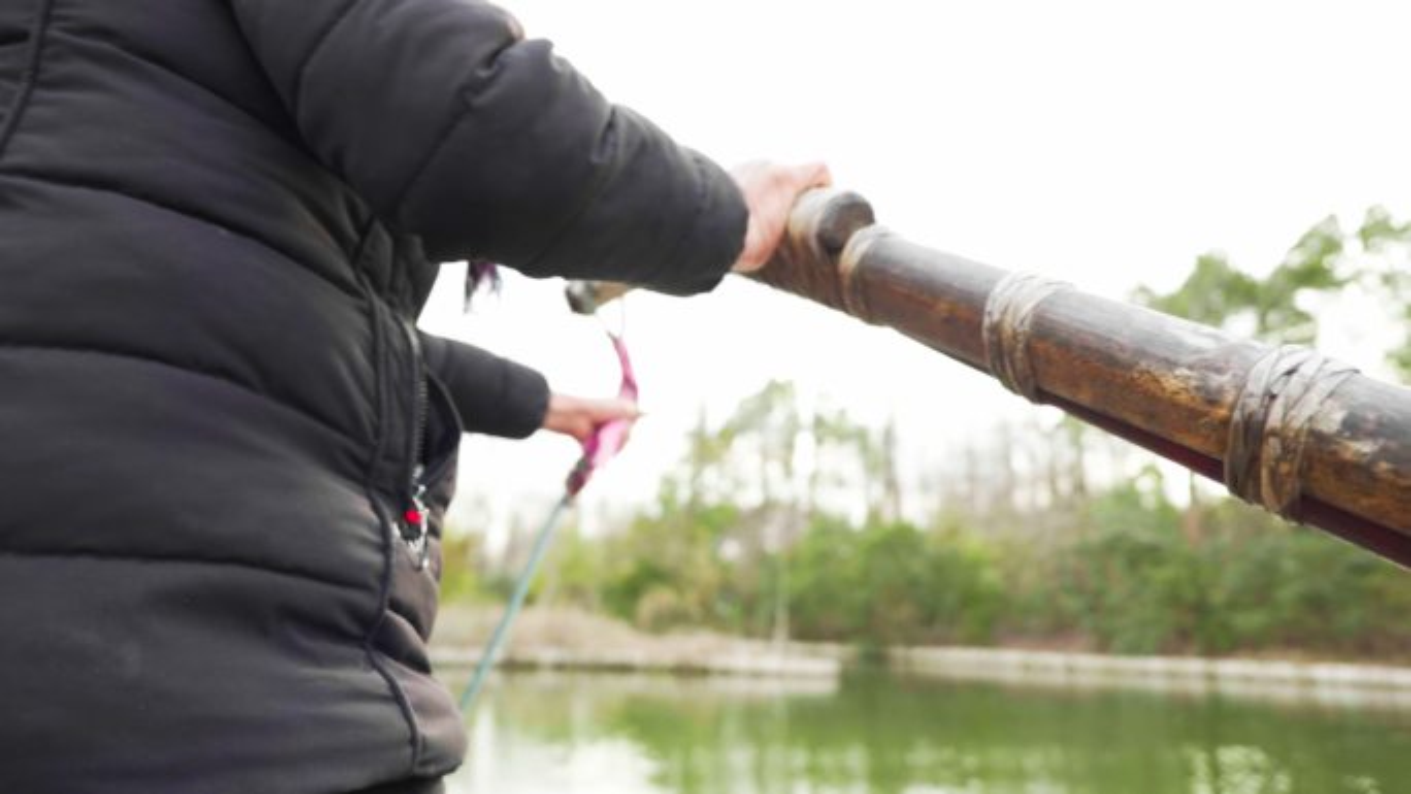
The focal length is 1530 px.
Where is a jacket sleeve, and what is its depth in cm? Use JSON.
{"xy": [487, 388], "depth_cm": 199.5}
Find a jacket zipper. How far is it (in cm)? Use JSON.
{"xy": [415, 467], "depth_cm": 138.1}
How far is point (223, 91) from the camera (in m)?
1.265
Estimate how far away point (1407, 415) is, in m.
1.110
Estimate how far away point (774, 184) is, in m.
1.542
